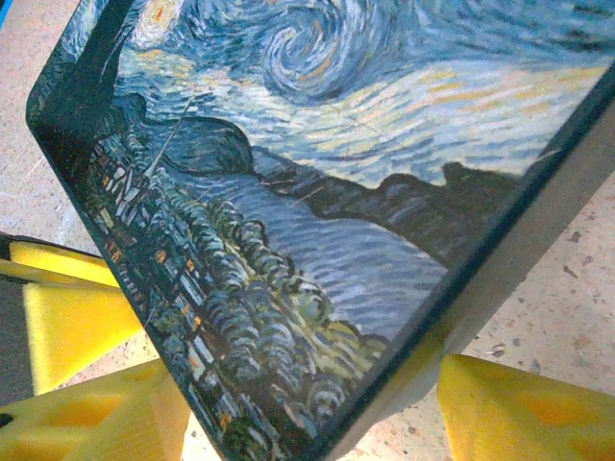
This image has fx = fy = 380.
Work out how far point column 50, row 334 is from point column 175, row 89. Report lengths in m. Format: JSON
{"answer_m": 0.082}

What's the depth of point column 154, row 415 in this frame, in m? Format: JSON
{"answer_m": 0.074}

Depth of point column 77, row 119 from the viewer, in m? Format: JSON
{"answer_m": 0.120}

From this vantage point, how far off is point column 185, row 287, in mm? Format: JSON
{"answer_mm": 78}

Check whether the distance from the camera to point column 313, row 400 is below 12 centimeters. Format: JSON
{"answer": true}

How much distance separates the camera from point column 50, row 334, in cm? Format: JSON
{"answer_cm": 11.2}

